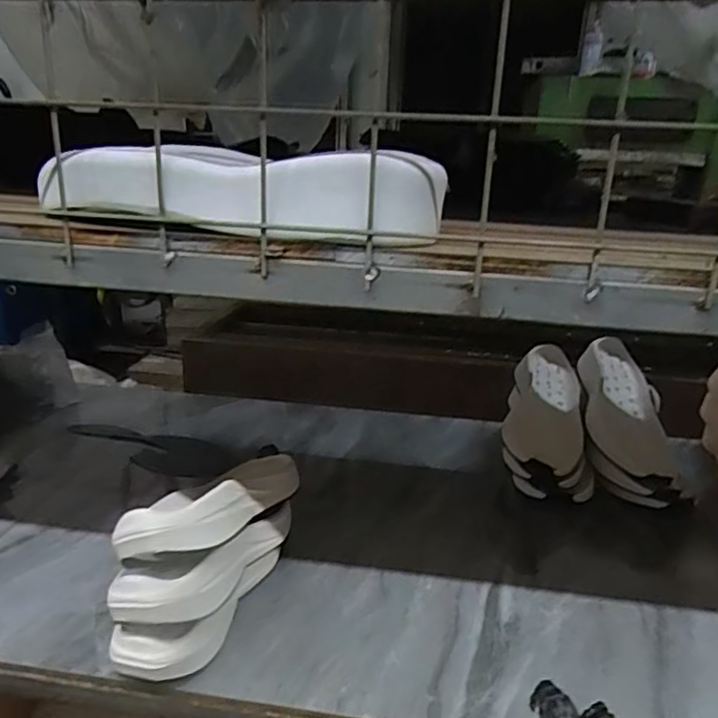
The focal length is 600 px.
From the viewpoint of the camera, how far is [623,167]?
1.95 m

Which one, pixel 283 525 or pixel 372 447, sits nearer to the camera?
pixel 283 525

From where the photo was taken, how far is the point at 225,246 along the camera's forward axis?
38.9 centimetres

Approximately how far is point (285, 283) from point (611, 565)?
0.62 metres

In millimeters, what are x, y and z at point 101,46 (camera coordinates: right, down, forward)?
(-452, -548, 1061)

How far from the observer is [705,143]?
1853 millimetres

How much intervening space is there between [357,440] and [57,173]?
2.172ft

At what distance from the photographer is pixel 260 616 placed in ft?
2.01

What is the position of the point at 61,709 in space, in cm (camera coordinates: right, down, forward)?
(-53.5, 63.0, 107.8)

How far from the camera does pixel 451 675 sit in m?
0.54

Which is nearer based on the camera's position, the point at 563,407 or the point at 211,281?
the point at 211,281

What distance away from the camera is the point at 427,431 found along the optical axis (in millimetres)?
1009

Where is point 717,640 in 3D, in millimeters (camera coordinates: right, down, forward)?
(353, 277, 595)

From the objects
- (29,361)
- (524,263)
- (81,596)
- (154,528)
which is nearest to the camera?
(524,263)

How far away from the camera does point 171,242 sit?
15.37 inches

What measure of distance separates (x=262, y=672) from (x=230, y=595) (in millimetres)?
73

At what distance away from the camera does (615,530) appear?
2.595 feet

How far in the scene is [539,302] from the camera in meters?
0.37

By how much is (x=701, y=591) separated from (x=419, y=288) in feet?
2.03

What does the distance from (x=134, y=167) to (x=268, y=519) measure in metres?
0.39

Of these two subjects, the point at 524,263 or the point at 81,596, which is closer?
the point at 524,263

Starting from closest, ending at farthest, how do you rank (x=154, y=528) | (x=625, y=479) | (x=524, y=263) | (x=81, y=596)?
1. (x=524, y=263)
2. (x=154, y=528)
3. (x=81, y=596)
4. (x=625, y=479)

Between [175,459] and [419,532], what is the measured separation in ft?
1.30
